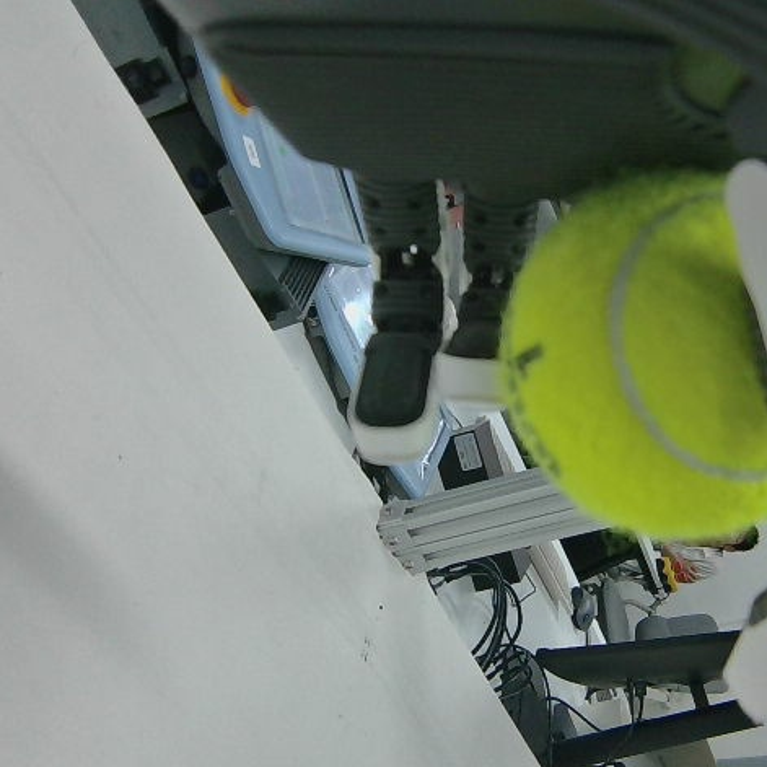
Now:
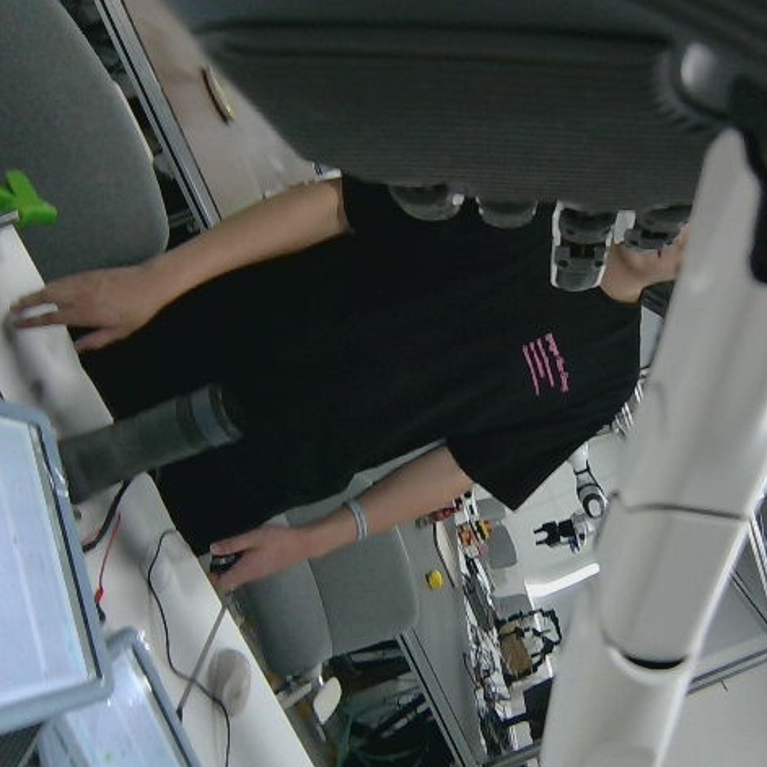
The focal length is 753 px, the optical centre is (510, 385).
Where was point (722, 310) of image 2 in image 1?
moved
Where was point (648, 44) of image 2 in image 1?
on the gripper
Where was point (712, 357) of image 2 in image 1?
moved
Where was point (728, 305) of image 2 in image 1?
moved
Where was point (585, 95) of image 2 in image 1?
on the gripper
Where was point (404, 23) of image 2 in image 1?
on the gripper
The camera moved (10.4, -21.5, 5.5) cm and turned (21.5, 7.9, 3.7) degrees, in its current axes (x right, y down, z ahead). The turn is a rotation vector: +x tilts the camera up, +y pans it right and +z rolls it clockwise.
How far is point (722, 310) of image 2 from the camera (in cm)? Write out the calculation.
In image 1: it moved, so can't triangulate
Estimated depth: about 8.8 cm
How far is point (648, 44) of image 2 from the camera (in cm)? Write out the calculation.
In image 1: it moves with the camera, so can't triangulate
Estimated depth: about 7.4 cm
